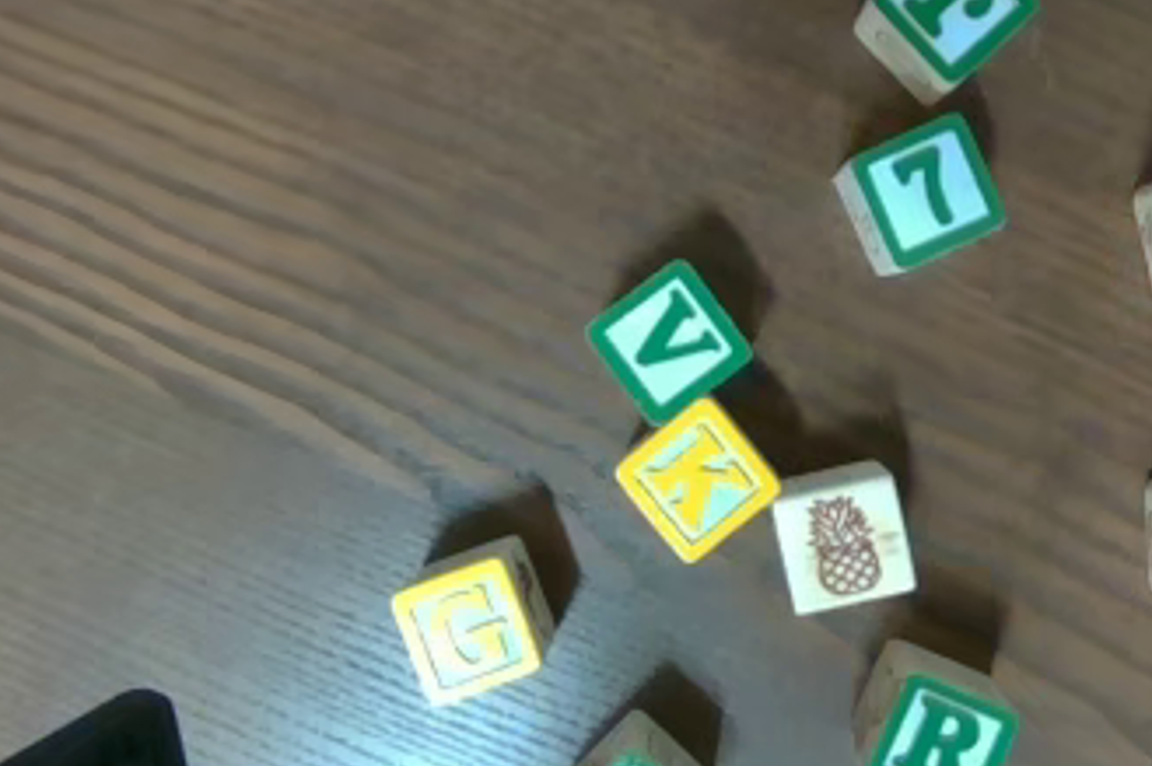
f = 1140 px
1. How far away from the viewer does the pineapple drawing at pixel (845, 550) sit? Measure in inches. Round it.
~11 in
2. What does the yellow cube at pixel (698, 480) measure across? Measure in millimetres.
~30 mm
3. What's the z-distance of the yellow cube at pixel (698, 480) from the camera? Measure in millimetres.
~276 mm
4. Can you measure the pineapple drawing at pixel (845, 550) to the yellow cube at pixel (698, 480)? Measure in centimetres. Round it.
~4 cm
